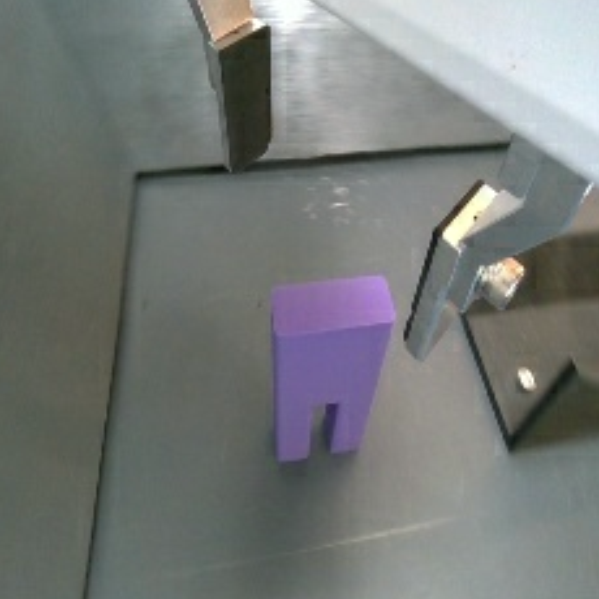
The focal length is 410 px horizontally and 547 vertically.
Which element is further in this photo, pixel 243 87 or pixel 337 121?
pixel 337 121

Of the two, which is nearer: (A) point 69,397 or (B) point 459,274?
(B) point 459,274

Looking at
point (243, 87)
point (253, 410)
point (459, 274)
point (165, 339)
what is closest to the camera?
point (459, 274)

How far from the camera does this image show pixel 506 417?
0.260m

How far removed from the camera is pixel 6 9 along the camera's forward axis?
305 millimetres

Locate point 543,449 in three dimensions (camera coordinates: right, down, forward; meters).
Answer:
(0.156, 0.072, 0.257)

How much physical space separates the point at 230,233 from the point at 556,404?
0.804 feet

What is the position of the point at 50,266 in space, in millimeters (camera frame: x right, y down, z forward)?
(-157, -15, 256)

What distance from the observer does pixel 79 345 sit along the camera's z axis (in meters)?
0.252

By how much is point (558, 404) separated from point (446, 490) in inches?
2.84

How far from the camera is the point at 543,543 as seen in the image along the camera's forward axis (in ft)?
0.755

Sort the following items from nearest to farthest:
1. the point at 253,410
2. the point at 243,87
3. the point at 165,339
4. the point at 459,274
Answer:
the point at 459,274 < the point at 243,87 < the point at 253,410 < the point at 165,339

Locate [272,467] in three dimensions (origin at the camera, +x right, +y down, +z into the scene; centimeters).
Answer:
(-1.7, 7.7, 24.6)

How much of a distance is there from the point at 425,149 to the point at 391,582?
0.953ft

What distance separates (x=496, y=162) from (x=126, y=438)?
37.2cm

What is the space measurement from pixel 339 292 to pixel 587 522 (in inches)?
7.51

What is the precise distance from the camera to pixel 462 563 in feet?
0.732

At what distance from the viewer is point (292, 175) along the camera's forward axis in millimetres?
376

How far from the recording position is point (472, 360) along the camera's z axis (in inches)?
11.33

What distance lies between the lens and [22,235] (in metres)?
0.247

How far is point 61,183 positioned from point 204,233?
0.105 meters

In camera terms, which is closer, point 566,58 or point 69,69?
point 566,58

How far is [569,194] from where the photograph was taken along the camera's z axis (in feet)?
0.281
